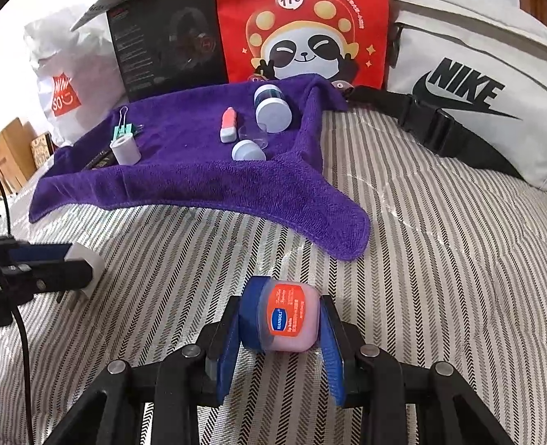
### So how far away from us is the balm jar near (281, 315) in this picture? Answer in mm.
Approx. 103 millimeters.

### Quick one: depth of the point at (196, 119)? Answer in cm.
Approx. 30.8 centimeters.

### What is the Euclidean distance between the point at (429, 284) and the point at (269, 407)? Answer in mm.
Approx. 108 millimeters.

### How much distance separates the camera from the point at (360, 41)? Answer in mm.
Approx. 255 millimeters.

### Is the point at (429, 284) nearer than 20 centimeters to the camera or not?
Yes.

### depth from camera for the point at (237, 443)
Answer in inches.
Approx. 3.0 inches.

